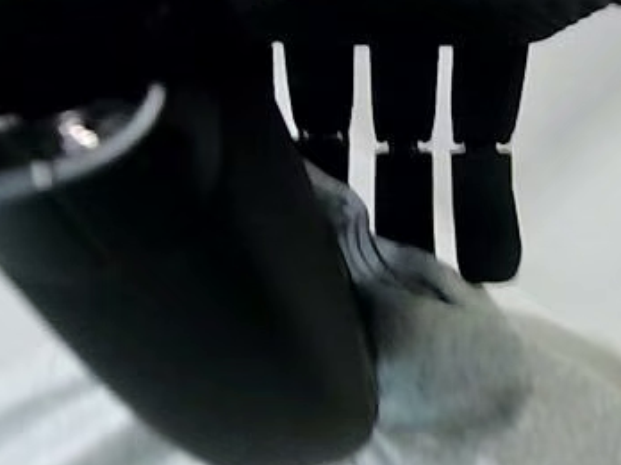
[request] Give me the depth of pixel (273,130).
[reply] approximately 2.7 in
[request] Give me the depth of pixel (270,399).
[reply] approximately 3.3 in
[request] Give me the depth of pixel (204,136).
[reply] approximately 2.4 in
